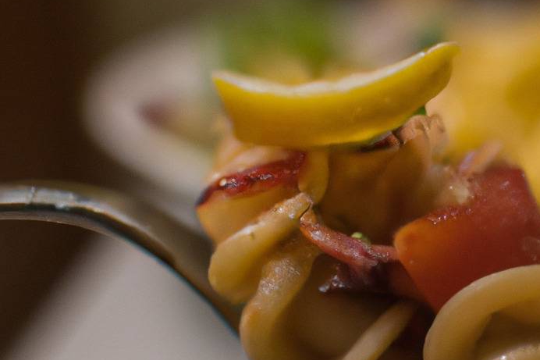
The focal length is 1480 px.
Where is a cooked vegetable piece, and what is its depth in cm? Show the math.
Location: (333, 101)
Edges: (230, 118), (448, 80)
Span in pixels = sqrt((448 - 230)^2 + (118 - 80)^2) = 221 px
Actual span: about 2.9 cm
Distance from the camera = focal length * actual span / span in pixels = 1480 * 2.9 / 221 = 19.4 cm
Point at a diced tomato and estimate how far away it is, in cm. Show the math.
Location: (474, 235)
Edges: (408, 273), (534, 200)
Span in pixels = sqrt((534 - 408)^2 + (273 - 200)^2) = 146 px
Actual span: about 1.9 cm
Distance from the camera = focal length * actual span / span in pixels = 1480 * 1.9 / 146 = 19.3 cm
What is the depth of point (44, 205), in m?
0.204
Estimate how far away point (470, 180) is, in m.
0.201
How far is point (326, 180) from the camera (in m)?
0.197
